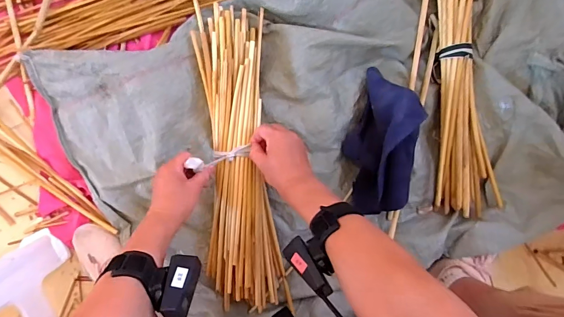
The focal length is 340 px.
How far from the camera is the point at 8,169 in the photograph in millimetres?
615

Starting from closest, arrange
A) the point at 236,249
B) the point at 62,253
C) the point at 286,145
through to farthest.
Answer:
the point at 286,145 → the point at 236,249 → the point at 62,253

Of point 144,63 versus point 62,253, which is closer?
point 144,63

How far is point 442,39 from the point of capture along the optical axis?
55.6 cm

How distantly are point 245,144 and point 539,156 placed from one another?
0.48 metres

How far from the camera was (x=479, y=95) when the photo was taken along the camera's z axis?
577 mm

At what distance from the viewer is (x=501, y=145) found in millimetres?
566

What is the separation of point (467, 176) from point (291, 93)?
0.32 m

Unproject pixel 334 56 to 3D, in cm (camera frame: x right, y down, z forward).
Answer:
(8.6, -16.7, 55.7)

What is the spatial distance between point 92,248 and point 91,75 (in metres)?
0.29

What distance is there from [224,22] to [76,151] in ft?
1.07

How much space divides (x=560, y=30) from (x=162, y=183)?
0.67m

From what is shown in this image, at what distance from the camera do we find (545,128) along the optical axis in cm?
54.1

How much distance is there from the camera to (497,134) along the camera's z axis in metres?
0.56

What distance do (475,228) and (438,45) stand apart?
0.30m

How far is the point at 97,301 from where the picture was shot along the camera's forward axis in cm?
31.2

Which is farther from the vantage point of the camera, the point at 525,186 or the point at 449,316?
the point at 525,186

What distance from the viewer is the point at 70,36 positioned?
57.1cm

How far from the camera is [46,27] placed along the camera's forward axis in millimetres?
560

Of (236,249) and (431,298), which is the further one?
(236,249)

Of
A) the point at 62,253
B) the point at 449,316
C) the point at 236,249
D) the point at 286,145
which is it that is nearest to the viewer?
the point at 449,316

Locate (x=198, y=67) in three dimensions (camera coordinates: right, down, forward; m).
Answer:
(-0.136, -0.148, 0.558)

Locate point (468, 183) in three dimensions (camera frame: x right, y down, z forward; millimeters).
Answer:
(309, 41, 558)
